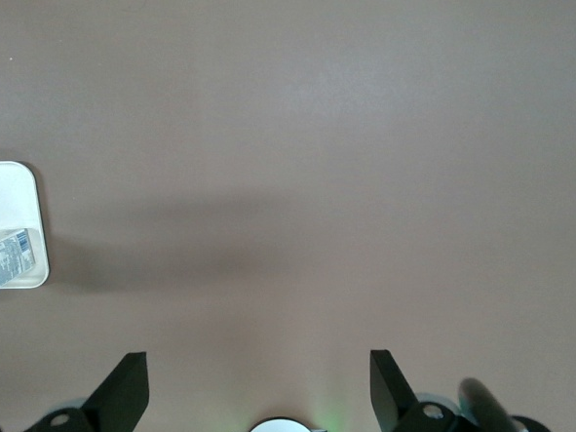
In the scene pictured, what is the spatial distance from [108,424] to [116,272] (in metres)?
0.595

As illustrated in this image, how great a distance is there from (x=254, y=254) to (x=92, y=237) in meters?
0.281

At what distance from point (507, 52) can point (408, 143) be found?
0.661 feet

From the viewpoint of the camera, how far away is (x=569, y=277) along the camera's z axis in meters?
0.666

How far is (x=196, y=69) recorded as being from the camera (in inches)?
23.13

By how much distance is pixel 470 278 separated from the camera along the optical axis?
664mm

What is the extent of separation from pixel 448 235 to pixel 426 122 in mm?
196

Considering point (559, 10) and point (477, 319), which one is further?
point (477, 319)

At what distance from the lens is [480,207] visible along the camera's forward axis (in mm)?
638

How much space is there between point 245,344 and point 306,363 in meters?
0.119

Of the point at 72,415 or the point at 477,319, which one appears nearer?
the point at 72,415

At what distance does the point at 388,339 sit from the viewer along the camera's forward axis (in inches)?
27.10

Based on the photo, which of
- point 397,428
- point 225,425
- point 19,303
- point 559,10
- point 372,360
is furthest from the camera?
point 225,425

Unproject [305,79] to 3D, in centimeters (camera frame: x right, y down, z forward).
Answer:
(2.7, -21.4, 59.2)

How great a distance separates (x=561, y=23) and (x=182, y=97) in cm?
59.4

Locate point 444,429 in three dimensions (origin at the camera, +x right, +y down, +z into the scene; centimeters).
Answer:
(4.1, 5.5, 9.7)

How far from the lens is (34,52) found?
0.580m

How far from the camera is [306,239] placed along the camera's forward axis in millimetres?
647

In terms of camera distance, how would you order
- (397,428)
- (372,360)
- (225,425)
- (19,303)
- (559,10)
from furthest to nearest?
(225,425), (19,303), (559,10), (372,360), (397,428)

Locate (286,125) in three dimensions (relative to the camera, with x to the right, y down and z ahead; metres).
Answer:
(-0.003, -0.145, 0.607)

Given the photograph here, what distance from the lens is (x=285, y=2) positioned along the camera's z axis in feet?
1.867

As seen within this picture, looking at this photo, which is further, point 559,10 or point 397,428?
point 559,10

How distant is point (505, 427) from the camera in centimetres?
9.5
